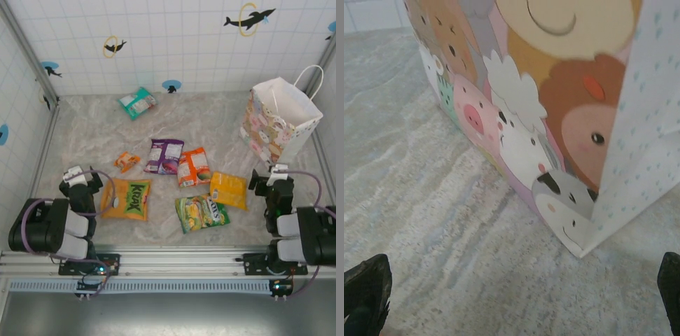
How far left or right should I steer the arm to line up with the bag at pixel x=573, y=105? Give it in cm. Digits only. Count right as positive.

1.6

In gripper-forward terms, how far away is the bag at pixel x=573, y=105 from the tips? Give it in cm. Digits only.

2.5

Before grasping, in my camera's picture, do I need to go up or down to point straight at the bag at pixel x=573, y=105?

up

